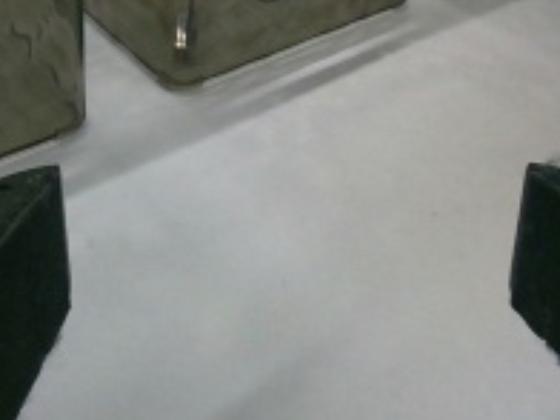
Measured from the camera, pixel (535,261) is 9.8 centimeters away.
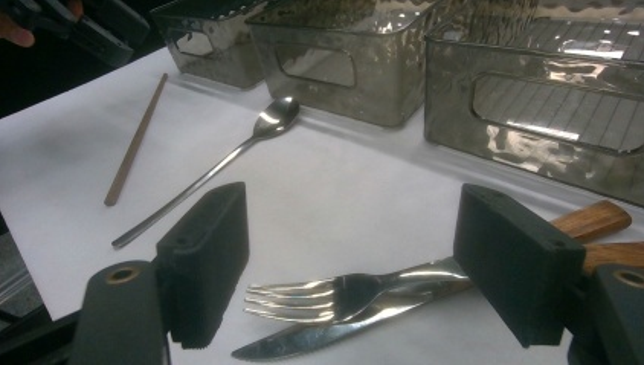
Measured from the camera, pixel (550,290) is 6.6 centimeters away.
